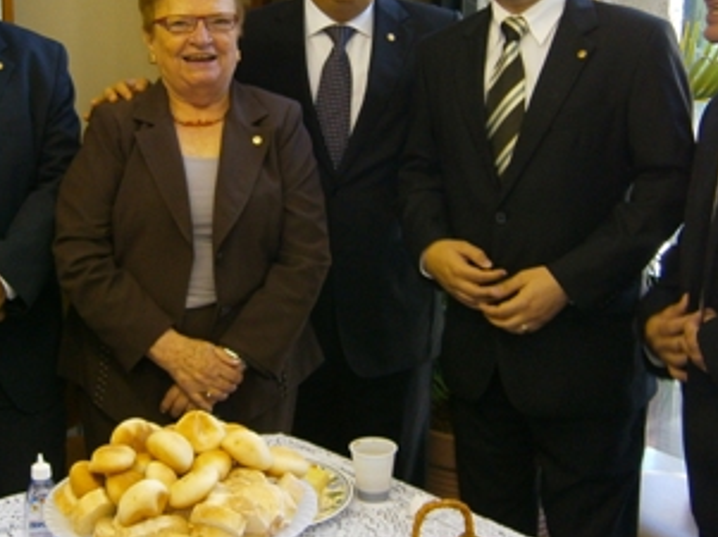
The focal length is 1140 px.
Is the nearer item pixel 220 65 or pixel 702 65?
pixel 220 65

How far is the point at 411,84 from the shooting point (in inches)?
108

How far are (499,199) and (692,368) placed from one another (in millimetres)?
513

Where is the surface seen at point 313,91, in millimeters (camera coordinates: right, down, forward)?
(-109, -426, 2725)

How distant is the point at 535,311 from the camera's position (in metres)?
2.32

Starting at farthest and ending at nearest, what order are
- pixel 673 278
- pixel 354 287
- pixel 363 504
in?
pixel 354 287 → pixel 673 278 → pixel 363 504

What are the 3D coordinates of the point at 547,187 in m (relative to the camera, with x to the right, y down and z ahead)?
(0.38, -0.17, 2.38)

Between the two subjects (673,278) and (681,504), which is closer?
(673,278)

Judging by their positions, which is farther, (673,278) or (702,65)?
(702,65)

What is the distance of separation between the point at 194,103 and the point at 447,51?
1.89 feet

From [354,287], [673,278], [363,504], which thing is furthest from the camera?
[354,287]

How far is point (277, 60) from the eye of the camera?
276cm

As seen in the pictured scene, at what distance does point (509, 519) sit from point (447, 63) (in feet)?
3.32

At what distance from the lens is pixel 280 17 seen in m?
2.78

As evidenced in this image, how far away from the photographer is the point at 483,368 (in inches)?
97.7

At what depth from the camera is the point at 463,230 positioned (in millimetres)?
2483

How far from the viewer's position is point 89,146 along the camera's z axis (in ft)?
7.95

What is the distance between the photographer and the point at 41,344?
2.57 m

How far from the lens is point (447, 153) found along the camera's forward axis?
2504 millimetres

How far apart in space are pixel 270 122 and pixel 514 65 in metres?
0.53

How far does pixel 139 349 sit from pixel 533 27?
1.07m

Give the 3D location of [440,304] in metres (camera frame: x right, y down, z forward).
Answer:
(0.23, 0.10, 3.30)

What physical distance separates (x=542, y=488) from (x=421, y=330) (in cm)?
49
